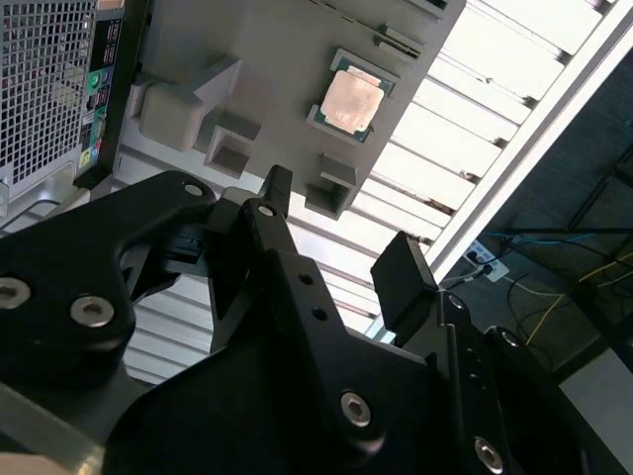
Prompt: Between the cpu @ [353, 102] and the spot at [249, 187], what's the distance, in cm?
Response: Approx. 13.2 centimetres.

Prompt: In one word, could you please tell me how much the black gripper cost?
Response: Unknown

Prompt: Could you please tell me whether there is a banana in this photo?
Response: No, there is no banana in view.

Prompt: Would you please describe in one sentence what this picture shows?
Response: A black robotic gripper is held above a grey fixture with a square, copper-coloured chip on it, with a white slatted surface beneath, a metal mesh panel with ports at the upper left and cables on the right.

